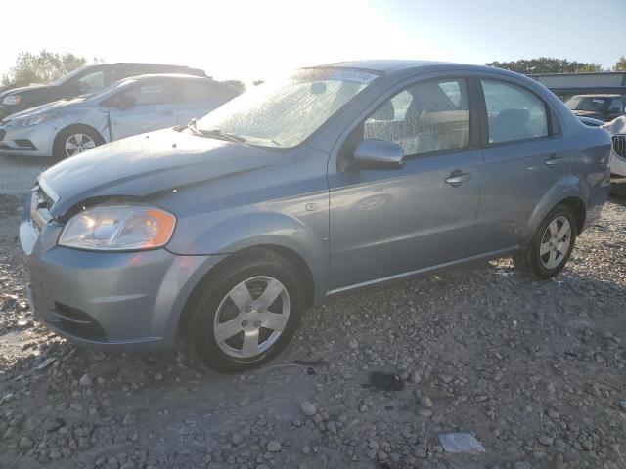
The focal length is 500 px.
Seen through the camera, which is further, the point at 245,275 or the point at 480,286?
the point at 480,286

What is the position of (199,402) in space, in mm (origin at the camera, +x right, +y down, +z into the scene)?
(-581, 856, 2570)

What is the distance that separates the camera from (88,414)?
2422mm

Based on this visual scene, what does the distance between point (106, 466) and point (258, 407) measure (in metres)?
0.74

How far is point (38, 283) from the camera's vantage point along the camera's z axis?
254 cm

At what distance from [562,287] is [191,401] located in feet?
10.3

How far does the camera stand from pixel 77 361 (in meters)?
2.83

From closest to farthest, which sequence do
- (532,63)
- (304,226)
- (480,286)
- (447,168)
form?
(304,226)
(447,168)
(480,286)
(532,63)

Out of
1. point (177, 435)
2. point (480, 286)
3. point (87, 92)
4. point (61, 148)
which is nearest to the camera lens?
point (177, 435)

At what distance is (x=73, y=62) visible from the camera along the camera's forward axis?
27.4 meters

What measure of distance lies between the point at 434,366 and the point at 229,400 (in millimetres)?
1209

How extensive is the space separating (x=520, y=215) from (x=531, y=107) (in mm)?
840

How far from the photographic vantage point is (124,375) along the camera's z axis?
2.74 metres

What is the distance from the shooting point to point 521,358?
310 cm

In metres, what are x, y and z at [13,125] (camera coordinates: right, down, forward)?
(-4.56, -1.66, 7.66)

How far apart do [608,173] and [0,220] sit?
19.2 feet

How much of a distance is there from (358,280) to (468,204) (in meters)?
0.96

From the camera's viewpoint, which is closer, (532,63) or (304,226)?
(304,226)

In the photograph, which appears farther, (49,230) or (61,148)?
(61,148)

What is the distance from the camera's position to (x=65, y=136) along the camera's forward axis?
757cm

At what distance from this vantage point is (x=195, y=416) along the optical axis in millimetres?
2459

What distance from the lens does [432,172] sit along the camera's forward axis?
126 inches

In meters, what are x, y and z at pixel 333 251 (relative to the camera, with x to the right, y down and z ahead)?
(0.12, 0.10, 2.91)
